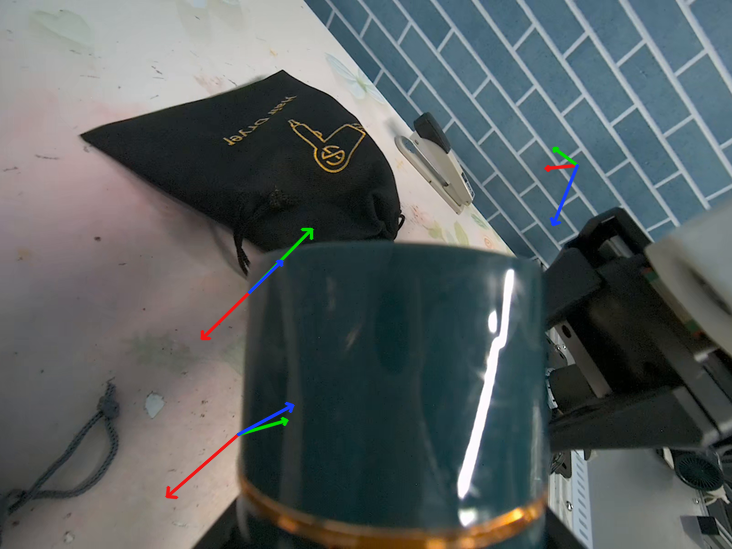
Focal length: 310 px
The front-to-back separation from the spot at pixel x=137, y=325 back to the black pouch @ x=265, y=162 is 1.7 inches.
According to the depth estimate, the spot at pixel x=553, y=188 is 22.5 inches from the camera.
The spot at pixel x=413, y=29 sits 21.8 inches from the camera.
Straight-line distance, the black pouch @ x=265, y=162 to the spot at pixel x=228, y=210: 1.8 inches.
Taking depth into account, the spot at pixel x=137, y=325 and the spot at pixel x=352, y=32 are 24.1 inches apart.
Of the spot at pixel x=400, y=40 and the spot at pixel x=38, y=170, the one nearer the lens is the spot at pixel x=38, y=170.
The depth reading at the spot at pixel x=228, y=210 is 8.7 inches.
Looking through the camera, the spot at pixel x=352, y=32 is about 23.6 inches away.
